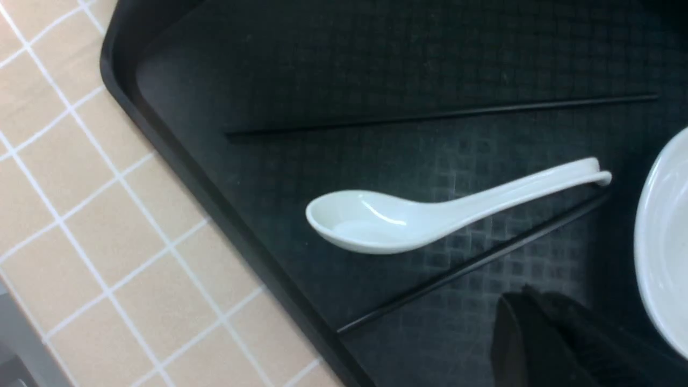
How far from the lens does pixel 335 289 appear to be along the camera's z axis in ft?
0.857

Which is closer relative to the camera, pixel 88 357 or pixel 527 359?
pixel 527 359

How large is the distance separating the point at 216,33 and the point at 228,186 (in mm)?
91

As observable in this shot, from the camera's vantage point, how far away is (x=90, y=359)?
0.847 ft

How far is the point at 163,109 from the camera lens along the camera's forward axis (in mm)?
277

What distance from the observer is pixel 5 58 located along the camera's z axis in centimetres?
28.4

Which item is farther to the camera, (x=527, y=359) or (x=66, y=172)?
(x=66, y=172)

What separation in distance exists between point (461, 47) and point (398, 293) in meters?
0.146

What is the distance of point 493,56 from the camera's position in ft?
0.925

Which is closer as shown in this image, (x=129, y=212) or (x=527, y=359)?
(x=527, y=359)

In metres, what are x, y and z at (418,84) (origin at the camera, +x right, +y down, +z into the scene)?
(0.037, -0.068, 0.280)

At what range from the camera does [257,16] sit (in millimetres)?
286

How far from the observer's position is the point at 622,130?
27.4 cm

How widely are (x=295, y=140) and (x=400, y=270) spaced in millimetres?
93

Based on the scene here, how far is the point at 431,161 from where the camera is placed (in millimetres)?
272

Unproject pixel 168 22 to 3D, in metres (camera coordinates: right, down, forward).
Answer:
(-0.107, -0.103, 0.282)

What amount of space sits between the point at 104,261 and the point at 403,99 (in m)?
0.188

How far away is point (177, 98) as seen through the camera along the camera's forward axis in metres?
0.278

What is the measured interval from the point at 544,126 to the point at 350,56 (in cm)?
11.7

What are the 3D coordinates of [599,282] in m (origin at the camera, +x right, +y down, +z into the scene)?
(0.130, 0.043, 0.261)

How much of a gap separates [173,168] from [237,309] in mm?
84
